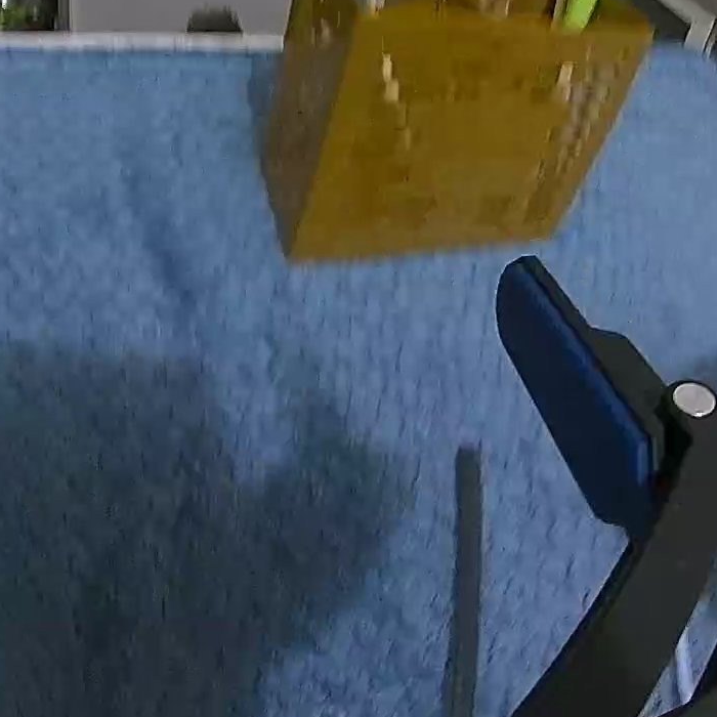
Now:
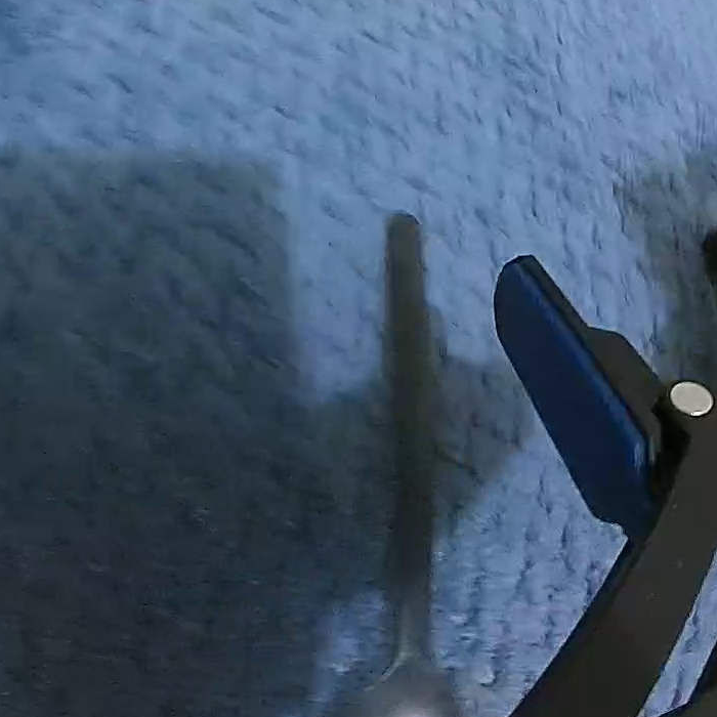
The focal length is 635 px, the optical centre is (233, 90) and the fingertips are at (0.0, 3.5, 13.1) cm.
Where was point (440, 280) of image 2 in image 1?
[492, 492]
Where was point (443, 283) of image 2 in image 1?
[493, 494]
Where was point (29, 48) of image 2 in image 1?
[194, 302]
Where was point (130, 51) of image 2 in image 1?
[275, 313]
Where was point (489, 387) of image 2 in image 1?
[520, 565]
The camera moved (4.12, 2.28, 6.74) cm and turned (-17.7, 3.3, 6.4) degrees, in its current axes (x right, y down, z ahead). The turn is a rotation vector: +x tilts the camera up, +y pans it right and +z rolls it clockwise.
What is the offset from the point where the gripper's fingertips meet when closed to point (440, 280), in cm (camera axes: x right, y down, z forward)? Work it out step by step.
Same point in image 1: (492, 492)
Lens distortion: too large to triangulate
Estimated depth ~ 16.3 cm
Right of the camera ~ 5.7 cm
Down from the camera ~ 5.3 cm
From the fingertips = (right, down, depth) - fingertips = (5.7, 5.3, 16.3) - (0.0, 3.5, 13.1) = (5.7, 1.8, 3.2) cm
Between the fingers? no
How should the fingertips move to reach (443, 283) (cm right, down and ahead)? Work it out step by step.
Same point in image 1: (493, 494)
Lens distortion: too large to triangulate
Estimated depth ~ 16.2 cm
Right of the camera ~ 5.8 cm
Down from the camera ~ 5.3 cm
From the fingertips = (right, down, depth) - fingertips = (5.8, 5.3, 16.2) - (0.0, 3.5, 13.1) = (5.8, 1.8, 3.1) cm
Between the fingers? no
